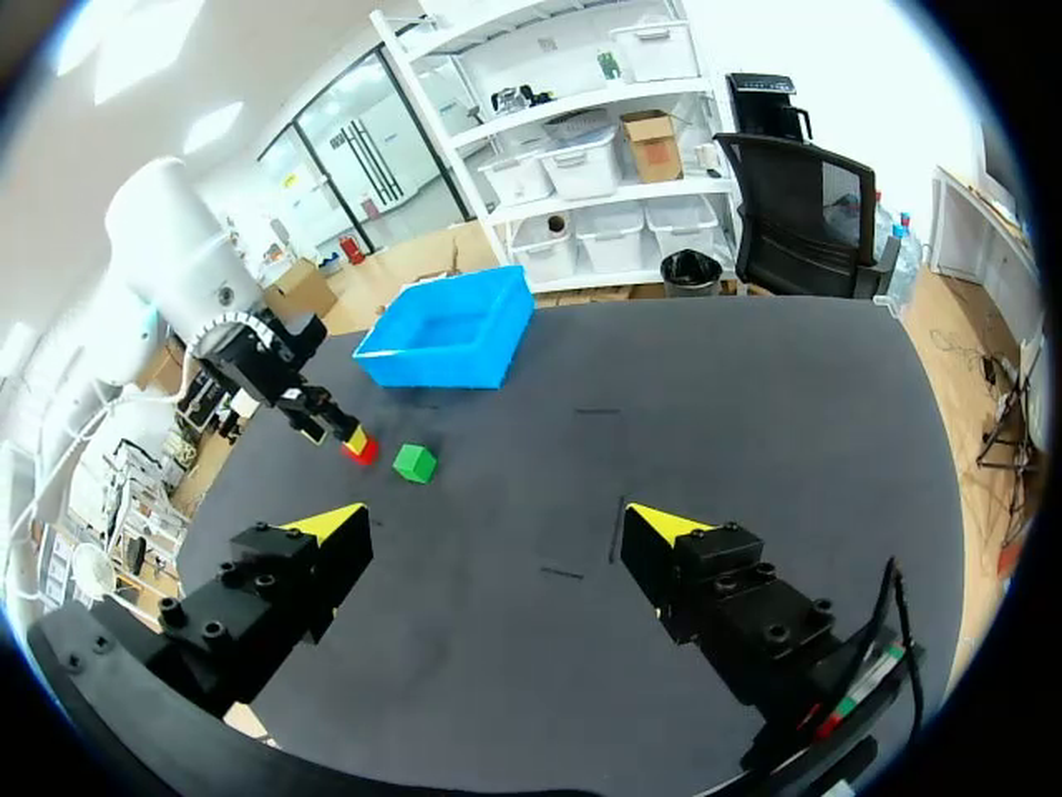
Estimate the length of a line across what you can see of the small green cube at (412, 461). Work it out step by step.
Actual span ~ 4.3 cm
Endpoints: (398, 454), (434, 472)
Span in the image = sqrt((434 - 398)**2 + (472 - 454)**2) = 40 px
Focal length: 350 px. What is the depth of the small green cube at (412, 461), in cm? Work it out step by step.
Distance = focal length * actual span / span in the image = 350 * 4.3 / 40 = 37.6 cm
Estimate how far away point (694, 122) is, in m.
1.086
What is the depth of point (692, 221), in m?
1.282
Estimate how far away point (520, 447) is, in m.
0.348
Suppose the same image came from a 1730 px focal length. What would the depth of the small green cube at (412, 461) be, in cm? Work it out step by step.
Distance = focal length * actual span / span in the image = 1730 * 4.3 / 40 = 186.0 cm
